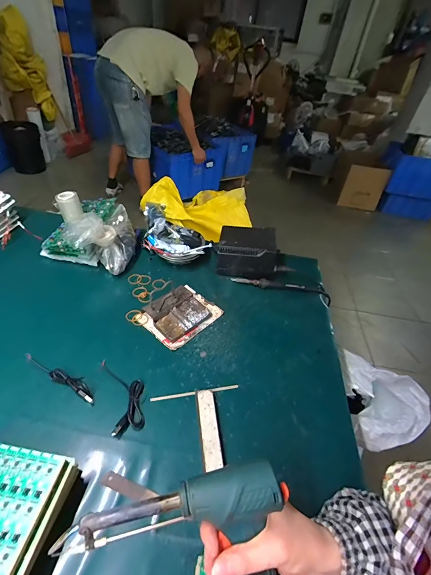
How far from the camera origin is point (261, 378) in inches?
20.83

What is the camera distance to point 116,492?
379 mm

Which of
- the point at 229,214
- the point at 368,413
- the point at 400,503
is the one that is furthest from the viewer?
the point at 229,214

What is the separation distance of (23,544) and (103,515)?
13.6 centimetres

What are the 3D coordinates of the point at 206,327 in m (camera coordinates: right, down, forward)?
(-0.019, 0.083, 0.605)

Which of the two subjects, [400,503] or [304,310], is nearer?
[400,503]

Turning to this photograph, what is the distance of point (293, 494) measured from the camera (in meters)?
0.386

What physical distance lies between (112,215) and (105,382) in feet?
1.619

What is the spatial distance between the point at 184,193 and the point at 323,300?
7.106ft

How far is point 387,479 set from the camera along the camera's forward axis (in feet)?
1.109

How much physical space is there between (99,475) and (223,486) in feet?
0.746

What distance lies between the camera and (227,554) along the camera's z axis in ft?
0.817

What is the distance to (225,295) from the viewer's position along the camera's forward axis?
68.1 centimetres

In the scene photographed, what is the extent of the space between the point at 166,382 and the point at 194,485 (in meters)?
0.259

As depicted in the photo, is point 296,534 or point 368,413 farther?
point 368,413

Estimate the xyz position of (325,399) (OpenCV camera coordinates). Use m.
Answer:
(0.194, 0.198, 0.509)

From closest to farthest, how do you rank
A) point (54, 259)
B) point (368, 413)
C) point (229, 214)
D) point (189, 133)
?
point (54, 259) → point (368, 413) → point (229, 214) → point (189, 133)

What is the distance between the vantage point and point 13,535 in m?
0.296

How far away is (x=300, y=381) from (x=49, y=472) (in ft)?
1.325

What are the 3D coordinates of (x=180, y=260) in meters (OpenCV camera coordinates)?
(-0.086, -0.067, 0.714)

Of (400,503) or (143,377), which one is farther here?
(143,377)

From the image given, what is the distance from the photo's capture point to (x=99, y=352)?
1.737 feet

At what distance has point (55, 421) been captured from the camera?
0.436 metres
